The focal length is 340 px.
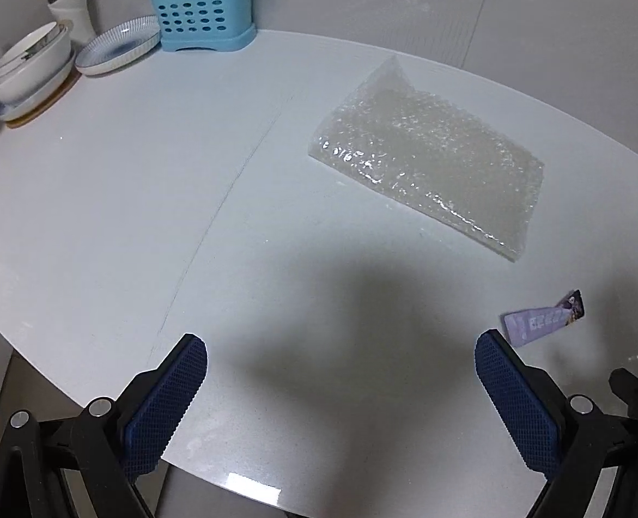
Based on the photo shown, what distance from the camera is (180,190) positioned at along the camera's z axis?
30.1 centimetres

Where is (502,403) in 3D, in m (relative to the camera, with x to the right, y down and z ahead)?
(0.055, 0.045, 0.085)

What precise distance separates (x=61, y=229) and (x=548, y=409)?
1.322ft

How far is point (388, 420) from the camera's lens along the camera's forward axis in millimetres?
213

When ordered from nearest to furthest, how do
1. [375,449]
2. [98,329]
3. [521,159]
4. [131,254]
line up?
[375,449] → [98,329] → [131,254] → [521,159]

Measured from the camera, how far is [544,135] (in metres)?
0.357

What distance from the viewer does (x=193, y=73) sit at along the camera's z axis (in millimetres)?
398

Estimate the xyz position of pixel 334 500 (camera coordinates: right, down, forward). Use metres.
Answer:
(0.008, 0.166, 0.187)

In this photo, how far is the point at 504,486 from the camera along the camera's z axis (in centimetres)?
18.4

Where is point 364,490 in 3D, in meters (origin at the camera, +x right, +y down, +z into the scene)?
(0.029, 0.160, 0.190)

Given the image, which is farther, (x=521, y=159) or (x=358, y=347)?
(x=521, y=159)

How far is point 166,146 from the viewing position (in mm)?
329

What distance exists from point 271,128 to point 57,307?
286 mm

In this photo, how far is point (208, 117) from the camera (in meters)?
0.350

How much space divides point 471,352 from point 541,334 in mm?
69

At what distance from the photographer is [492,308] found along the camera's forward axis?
0.823 ft

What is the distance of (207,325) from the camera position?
243mm

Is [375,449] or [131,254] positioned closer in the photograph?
[375,449]

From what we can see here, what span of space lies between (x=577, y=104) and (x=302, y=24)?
0.451 m

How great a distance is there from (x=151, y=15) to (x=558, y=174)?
0.726 metres

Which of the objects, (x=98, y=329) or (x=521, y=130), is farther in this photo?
(x=521, y=130)

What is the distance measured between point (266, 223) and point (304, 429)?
169 mm

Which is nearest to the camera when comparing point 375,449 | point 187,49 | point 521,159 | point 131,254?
point 375,449
